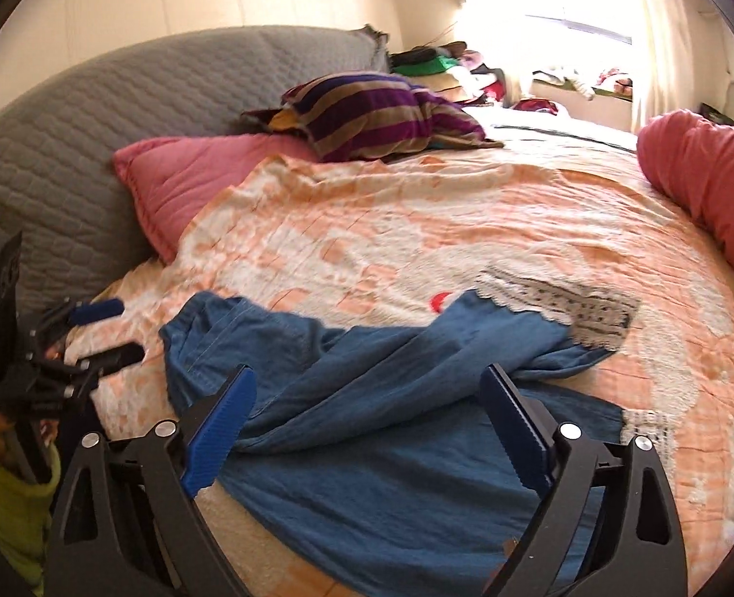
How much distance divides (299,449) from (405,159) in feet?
2.389

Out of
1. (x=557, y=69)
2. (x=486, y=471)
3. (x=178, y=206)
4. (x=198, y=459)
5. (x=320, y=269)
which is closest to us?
(x=198, y=459)

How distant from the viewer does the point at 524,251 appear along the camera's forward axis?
0.379 meters

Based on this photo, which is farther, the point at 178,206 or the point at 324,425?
the point at 178,206

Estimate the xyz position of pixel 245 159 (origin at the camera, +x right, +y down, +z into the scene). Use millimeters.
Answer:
(-286, -325, 604)

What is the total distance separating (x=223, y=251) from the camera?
0.500m

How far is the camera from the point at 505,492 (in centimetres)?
15.5

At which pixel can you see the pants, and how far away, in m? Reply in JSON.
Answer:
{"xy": [366, 417], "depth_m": 0.205}

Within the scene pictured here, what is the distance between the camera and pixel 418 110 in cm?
69.6

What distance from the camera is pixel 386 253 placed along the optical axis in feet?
1.418

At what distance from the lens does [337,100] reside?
2.048 ft

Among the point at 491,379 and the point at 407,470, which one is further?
the point at 407,470

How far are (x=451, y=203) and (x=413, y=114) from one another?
1.184 ft

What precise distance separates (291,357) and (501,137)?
3.310 ft

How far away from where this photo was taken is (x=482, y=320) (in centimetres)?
27.9

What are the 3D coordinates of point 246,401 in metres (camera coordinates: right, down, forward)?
(-0.048, 0.041, 0.107)

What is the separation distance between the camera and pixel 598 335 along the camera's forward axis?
216 millimetres

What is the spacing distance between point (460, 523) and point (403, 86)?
92.7cm
